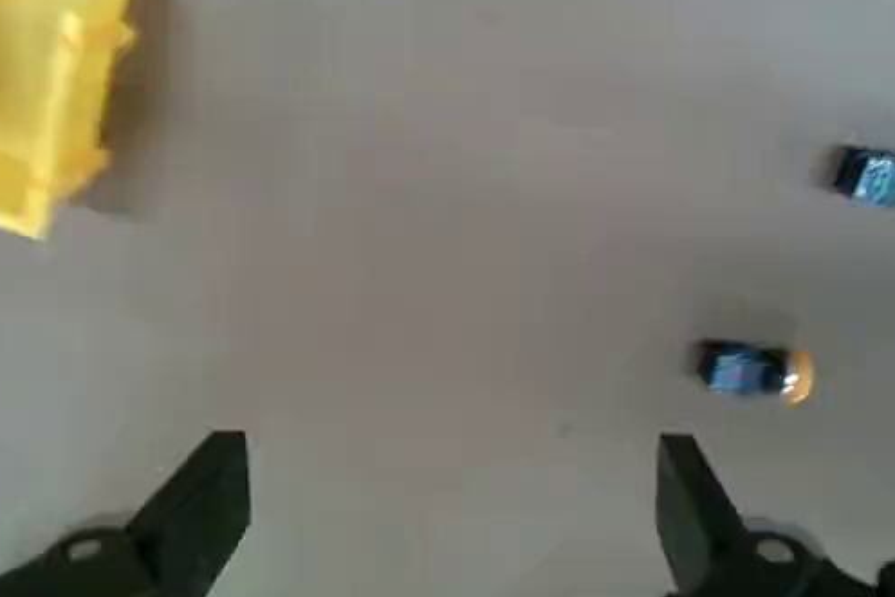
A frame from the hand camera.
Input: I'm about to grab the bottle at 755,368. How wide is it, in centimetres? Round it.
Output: 4
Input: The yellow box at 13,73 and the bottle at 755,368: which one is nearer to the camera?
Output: yellow box
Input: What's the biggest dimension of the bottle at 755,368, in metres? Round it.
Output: 0.10
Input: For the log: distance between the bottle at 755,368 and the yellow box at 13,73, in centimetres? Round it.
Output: 57
